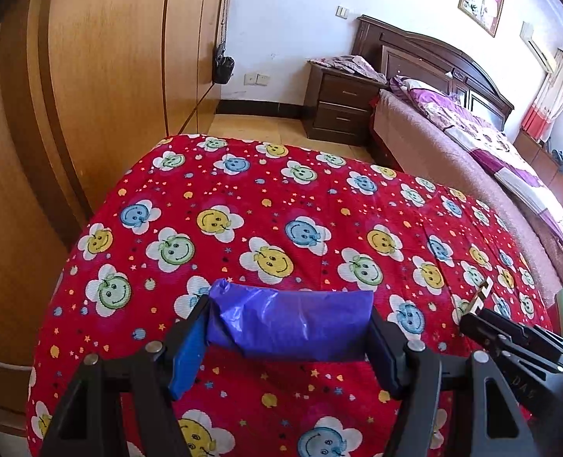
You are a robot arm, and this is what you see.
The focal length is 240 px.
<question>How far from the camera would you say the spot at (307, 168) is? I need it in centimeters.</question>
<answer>About 26.6 cm.</answer>
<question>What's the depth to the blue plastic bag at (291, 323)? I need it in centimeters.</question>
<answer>Around 9.1 cm.</answer>
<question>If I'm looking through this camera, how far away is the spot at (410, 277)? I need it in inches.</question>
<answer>Around 7.2 in.</answer>
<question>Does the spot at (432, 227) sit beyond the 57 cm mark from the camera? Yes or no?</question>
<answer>no</answer>
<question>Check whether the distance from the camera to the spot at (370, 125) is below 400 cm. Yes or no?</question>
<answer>yes</answer>
